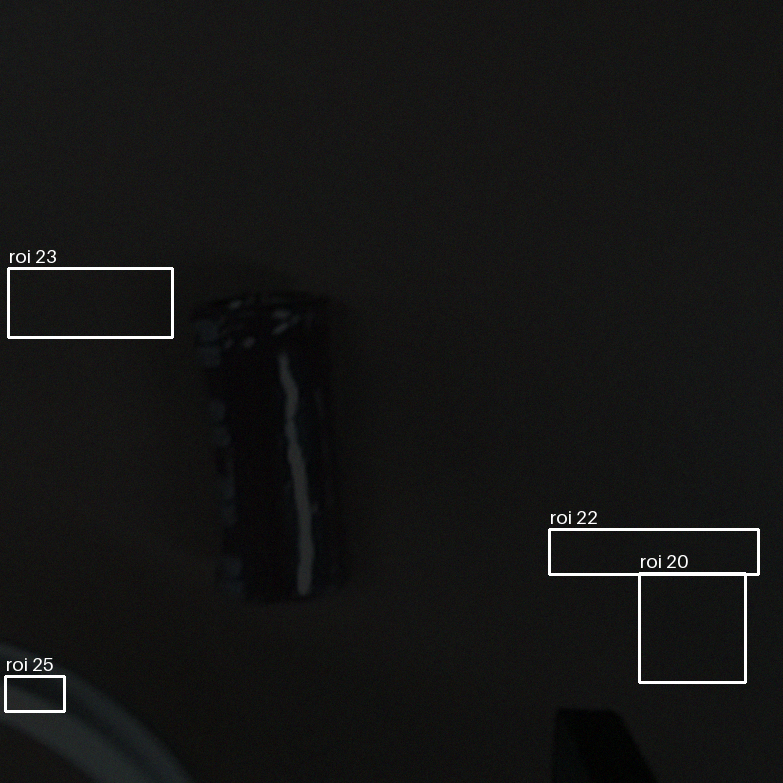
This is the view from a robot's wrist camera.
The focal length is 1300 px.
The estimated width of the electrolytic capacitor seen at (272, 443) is 1.0 inches.
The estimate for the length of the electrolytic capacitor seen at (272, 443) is 2.5 inches.
